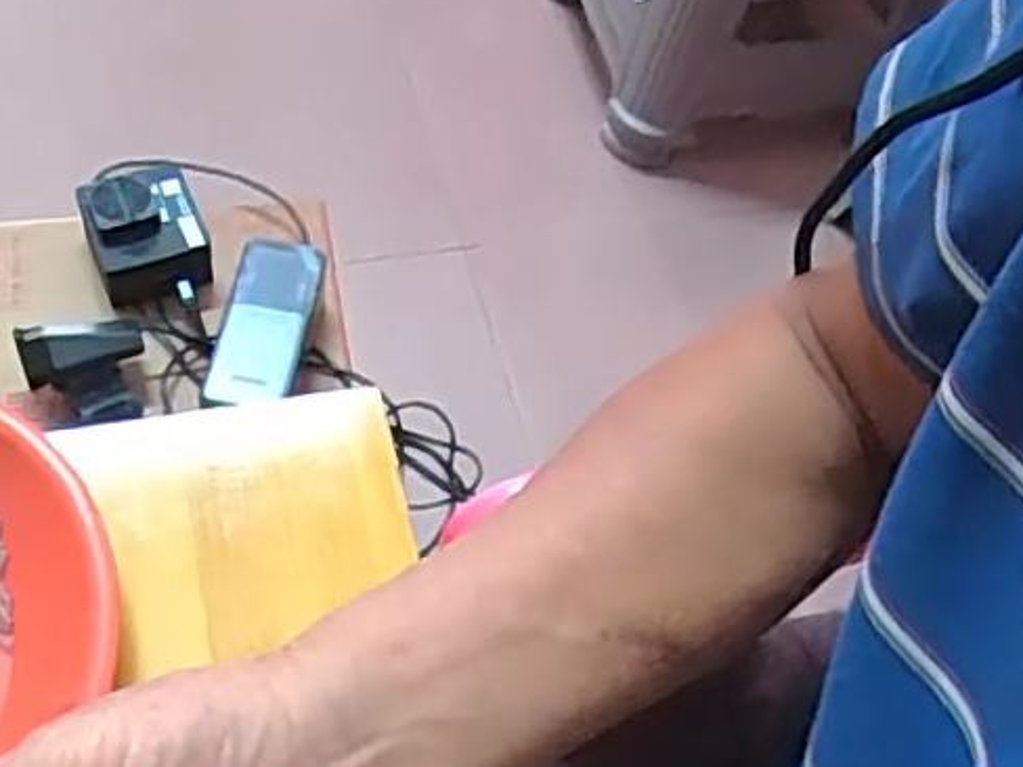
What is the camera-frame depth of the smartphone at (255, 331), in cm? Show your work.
Edges: (288, 240), (237, 405)
Real size across the line of sight ~ 10.7 cm
Size in the image = sqrt((288 - 237)**2 + (405 - 240)**2) = 173 px
Focal length ~ 1170 px
Depth = focal length * real size / size in the image = 1170 * 10.7 / 173 = 72.4 cm
